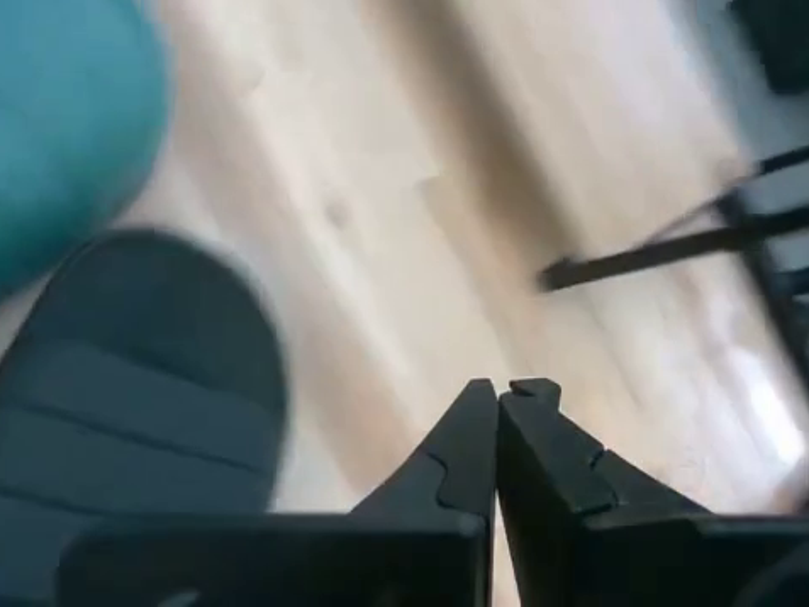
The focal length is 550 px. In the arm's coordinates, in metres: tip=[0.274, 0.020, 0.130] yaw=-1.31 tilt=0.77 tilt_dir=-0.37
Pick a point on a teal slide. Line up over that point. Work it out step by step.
Teal slide: at (34, 78)
Spot straight below the gripper: (291, 418)
Error right in the image: about -0.101 m
Error up in the image: about 0.102 m
Image right, in the arm's axes = (cos(yaw), sin(yaw)) = (cos(-1.31), sin(-1.31)) = (0.258, -0.966)
Image up, in the arm's axes = (-sin(yaw), cos(yaw)) = (0.966, 0.258)
Move = error right * image right + error up * image up = -0.101 * (0.258, -0.966) + 0.102 * (0.966, 0.258) = (0.072, 0.124) m
Target = tip + move = (0.274, 0.020) + (0.072, 0.124) = (0.346, 0.144) m
Distance to move = sqrt(0.072^2 + 0.124^2) = 0.143 m
Already lined up (within 0.02 m)? 0.143 >= 0.02, so no
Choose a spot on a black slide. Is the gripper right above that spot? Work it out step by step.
Black slide: at (124, 426)
Spot straight below the gripper: (291, 418)
Error right in the image: about -0.063 m
Error up in the image: about -0.005 m
Image right, in the arm's axes = (cos(yaw), sin(yaw)) = (cos(-1.31), sin(-1.31)) = (0.258, -0.966)
Image up, in the arm's axes = (-sin(yaw), cos(yaw)) = (0.966, 0.258)
Move = error right * image right + error up * image up = -0.063 * (0.258, -0.966) + (-0.005) * (0.966, 0.258) = (-0.021, 0.060) m
Target = tip + move = (0.274, 0.020) + (-0.021, 0.060) = (0.253, 0.080) m
Distance to move = sqrt((-0.021)^2 + 0.060^2) = 0.064 m
Lined up (within 0.02 m)? 0.064 >= 0.02, so no
